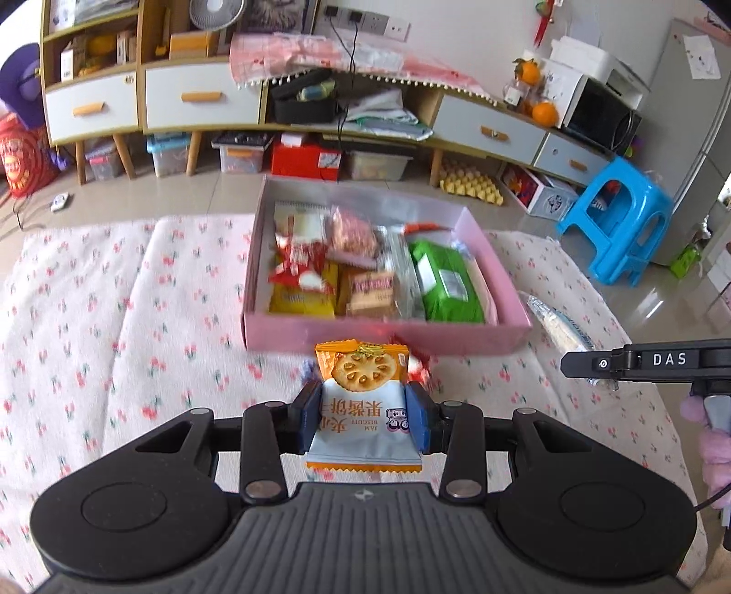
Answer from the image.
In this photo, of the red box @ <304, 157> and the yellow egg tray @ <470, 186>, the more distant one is the yellow egg tray.
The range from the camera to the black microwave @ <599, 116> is 948 millimetres.
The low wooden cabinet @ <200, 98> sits 751 millimetres from the camera.
